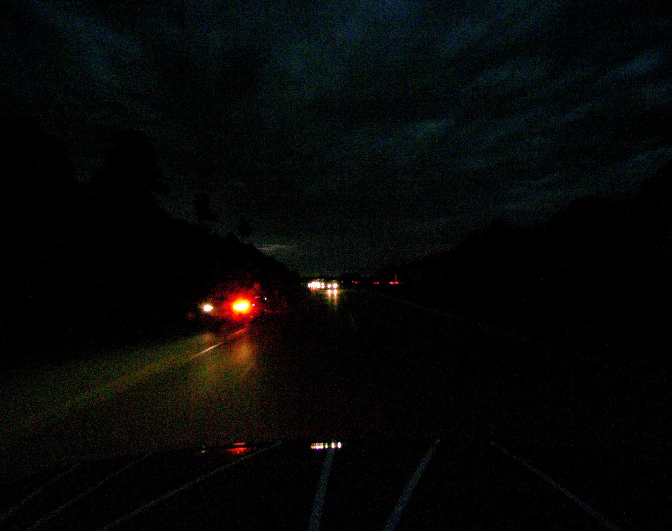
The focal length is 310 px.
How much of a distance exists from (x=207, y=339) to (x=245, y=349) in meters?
2.45

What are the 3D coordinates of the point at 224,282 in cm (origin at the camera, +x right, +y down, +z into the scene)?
(-2188, 346, 6123)

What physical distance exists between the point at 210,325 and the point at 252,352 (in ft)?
18.7

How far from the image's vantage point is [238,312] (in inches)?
464

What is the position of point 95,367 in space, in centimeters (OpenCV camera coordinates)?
(-514, 218, 650)

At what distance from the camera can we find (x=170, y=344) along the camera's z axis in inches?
347

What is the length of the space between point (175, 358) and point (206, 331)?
160 inches

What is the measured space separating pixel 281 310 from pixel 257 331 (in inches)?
308

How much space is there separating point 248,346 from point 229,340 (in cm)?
132

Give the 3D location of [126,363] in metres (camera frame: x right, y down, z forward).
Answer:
(-4.62, 2.17, 6.71)

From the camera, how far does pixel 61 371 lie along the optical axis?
20.5 feet

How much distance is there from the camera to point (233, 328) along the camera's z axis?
11.7 metres

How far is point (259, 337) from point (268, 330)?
4.54 feet

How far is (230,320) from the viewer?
38.4 feet

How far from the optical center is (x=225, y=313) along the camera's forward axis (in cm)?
1169

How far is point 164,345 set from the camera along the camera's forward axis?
866 centimetres

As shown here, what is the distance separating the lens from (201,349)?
7.99m

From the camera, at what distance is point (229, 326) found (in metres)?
12.2
